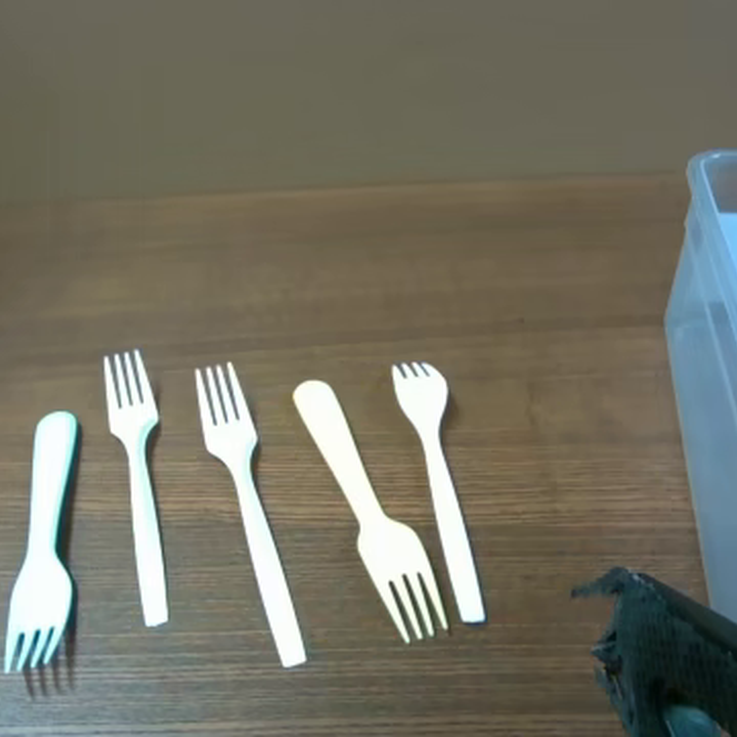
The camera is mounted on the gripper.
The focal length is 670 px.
- Would someone who claims the white fork near (134, 410) lies left of the image centre be mistaken?
- no
- In normalised coordinates running from -1 at the right edge to +1 at the left edge, is the white fork near (134, 410)'s horizontal coordinate positive or negative?
- positive
